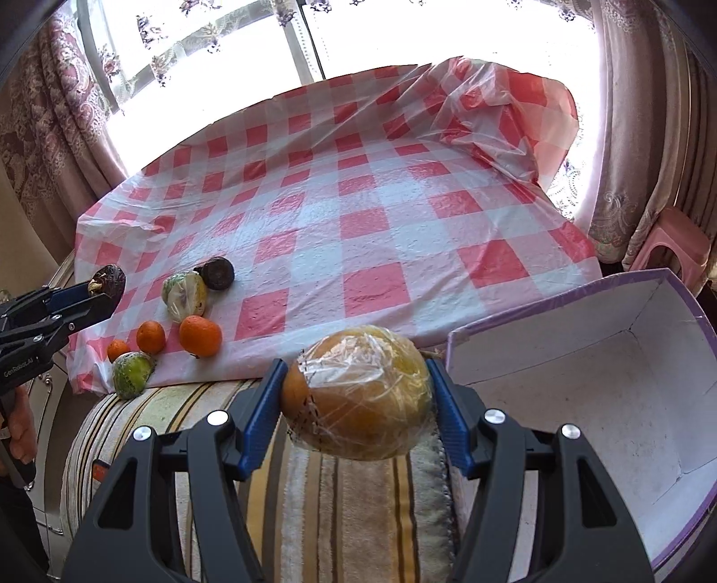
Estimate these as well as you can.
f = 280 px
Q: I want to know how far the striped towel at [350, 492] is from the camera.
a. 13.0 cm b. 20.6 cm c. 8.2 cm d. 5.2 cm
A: a
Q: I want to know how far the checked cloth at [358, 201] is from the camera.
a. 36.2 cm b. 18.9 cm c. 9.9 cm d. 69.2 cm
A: a
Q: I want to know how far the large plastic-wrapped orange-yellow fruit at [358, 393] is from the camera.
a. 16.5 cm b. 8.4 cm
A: b
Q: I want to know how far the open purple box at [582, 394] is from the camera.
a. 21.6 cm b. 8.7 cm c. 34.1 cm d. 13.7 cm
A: a
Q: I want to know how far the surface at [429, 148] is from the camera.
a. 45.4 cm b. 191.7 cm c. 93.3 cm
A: a
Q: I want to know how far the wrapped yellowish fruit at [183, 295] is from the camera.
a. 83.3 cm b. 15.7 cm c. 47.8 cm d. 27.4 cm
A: d
